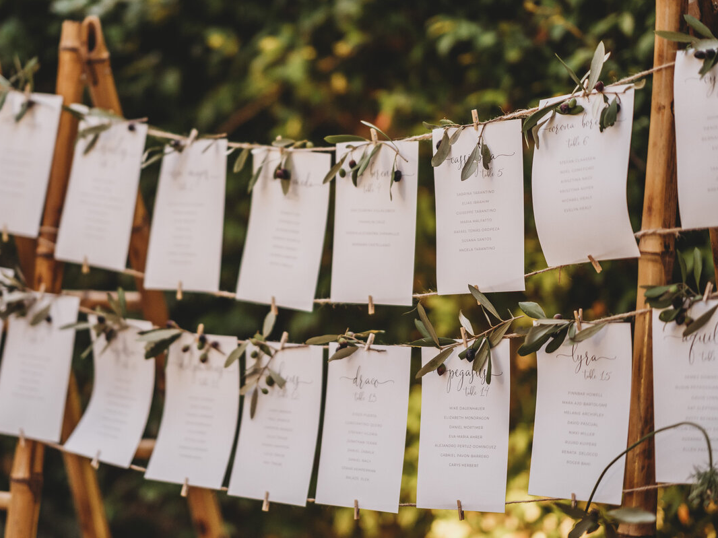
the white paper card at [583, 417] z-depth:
37.7in
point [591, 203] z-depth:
37.2in
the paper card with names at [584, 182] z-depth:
37.3in
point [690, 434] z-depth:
35.5in
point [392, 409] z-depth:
41.6in
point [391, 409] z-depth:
41.6in
